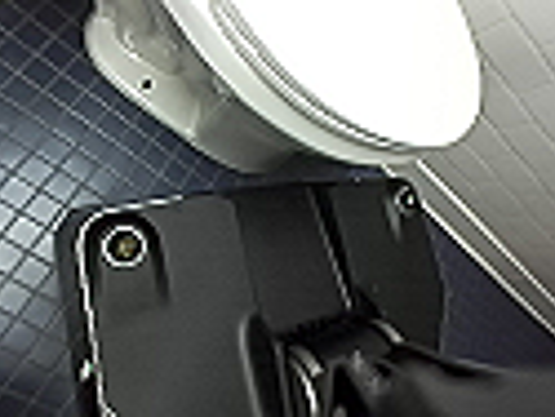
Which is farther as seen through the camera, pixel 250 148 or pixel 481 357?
pixel 481 357

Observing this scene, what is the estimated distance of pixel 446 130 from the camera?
571 mm

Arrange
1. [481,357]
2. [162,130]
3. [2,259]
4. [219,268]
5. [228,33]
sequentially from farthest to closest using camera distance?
[481,357] → [162,130] → [2,259] → [219,268] → [228,33]

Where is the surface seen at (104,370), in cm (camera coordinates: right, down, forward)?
(-20.9, 19.6, 47.2)

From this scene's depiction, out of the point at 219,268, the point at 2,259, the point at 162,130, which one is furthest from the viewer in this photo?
the point at 162,130

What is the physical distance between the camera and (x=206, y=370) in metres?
0.526

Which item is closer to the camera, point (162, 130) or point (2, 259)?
point (2, 259)

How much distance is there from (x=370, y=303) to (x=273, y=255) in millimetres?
184

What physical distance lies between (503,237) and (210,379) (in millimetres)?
996

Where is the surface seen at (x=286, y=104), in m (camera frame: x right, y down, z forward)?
(0.011, -0.127, 0.486)

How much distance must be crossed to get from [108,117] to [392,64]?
0.561 metres

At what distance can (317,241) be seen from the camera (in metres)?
0.708

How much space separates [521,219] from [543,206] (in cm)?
9.0

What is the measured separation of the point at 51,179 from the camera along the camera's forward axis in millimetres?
736

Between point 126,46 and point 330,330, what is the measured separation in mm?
686

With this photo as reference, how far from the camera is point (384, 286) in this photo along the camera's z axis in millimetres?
707

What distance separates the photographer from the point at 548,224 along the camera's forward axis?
102.7 cm

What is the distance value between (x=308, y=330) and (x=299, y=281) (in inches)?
3.16

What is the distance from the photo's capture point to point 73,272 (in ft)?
1.727

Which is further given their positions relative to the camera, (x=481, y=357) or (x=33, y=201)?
(x=481, y=357)

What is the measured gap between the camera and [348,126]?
1.678 ft

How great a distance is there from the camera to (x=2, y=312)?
2.208 feet

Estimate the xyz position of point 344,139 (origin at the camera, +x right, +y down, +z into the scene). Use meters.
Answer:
(0.090, -0.093, 0.543)
